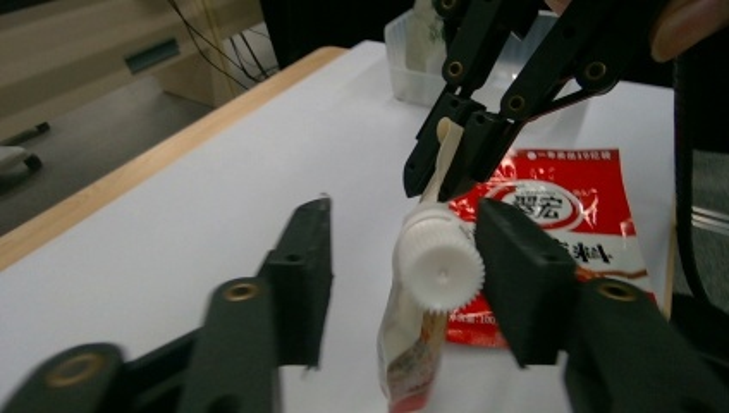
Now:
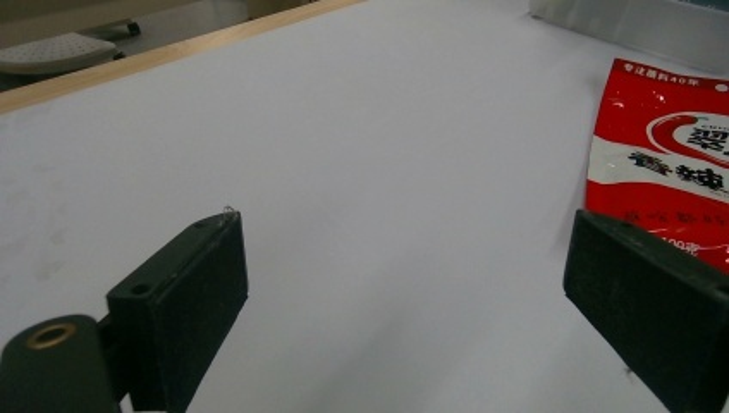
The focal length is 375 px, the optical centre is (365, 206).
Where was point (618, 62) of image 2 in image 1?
hidden
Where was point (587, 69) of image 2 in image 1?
hidden
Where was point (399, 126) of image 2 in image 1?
hidden
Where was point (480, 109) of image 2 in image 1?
[356, 212]
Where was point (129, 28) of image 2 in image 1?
[38, 127]
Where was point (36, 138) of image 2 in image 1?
out of view
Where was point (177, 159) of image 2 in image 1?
[104, 329]
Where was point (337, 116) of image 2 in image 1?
[239, 248]
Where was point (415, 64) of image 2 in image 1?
[301, 175]
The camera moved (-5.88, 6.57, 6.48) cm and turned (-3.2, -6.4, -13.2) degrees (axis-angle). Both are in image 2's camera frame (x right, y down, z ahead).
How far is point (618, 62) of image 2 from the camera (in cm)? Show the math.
In image 1: hidden, so can't triangulate
Depth by eye ≈ 31.5 cm
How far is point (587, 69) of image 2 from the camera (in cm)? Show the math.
In image 1: hidden, so can't triangulate
Depth by eye ≈ 34.8 cm
